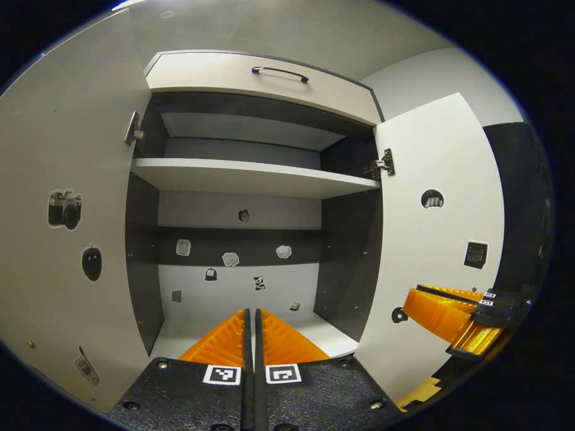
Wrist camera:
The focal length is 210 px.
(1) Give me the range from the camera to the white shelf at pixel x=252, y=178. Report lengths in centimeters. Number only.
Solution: 31.3
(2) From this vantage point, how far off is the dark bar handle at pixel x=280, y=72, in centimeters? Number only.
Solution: 27.3
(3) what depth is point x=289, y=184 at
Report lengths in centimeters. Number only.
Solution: 35.4
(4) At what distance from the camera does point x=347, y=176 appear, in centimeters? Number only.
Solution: 32.5
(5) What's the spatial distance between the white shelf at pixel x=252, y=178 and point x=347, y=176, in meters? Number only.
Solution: 0.158
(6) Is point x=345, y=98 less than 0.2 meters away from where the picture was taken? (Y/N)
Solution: N
